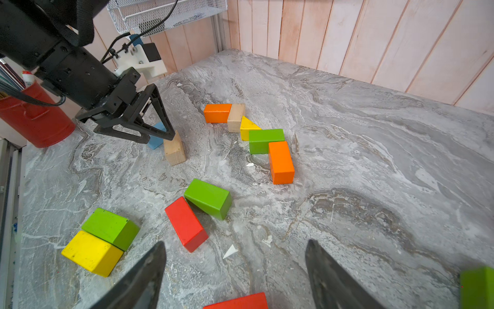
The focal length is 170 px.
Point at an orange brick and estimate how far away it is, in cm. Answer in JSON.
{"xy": [280, 158], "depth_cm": 26.4}
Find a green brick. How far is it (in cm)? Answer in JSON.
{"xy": [105, 224], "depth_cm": 22.6}
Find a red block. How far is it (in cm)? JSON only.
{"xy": [193, 235], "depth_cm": 20.5}
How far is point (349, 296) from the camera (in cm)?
6.0
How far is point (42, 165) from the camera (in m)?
0.365
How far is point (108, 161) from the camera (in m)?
0.349
